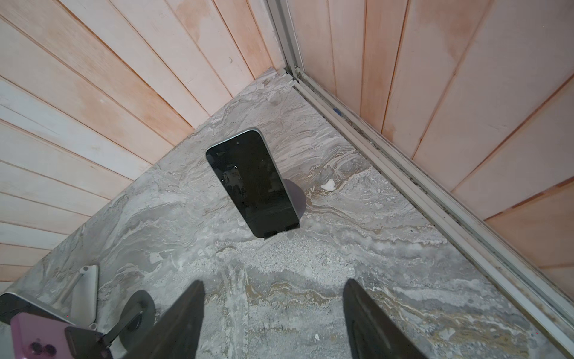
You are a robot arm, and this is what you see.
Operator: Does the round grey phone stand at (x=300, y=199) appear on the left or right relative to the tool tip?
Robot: right
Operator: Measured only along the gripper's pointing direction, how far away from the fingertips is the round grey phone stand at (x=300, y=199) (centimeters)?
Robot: 21.8 centimetres
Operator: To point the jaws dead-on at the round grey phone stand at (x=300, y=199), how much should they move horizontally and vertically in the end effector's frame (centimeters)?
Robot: 4.8 centimetres right, then 9.5 centimetres down
